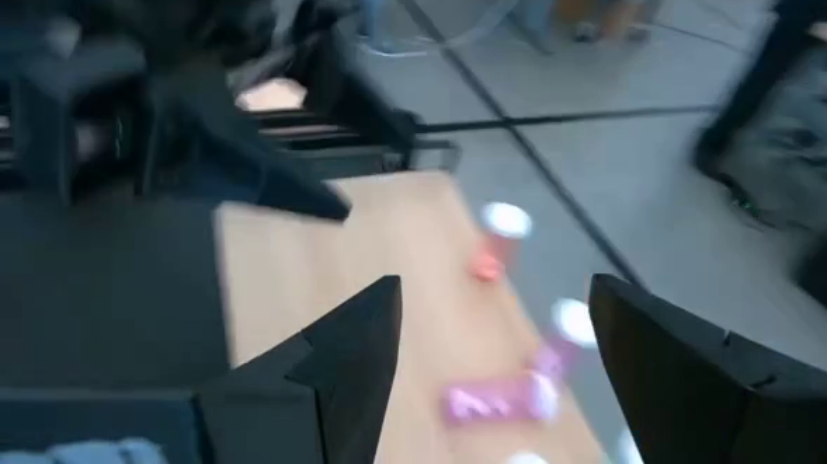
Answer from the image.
With pixel rows counted downward from the top edge, which has the larger row number, the pink bottle seen at <515, 398> or the white cap seen at <572, 321>?
The pink bottle

If the image were rotated a full 360 degrees, which side would the white cap seen at <572, 321> be on, right or left?
Right

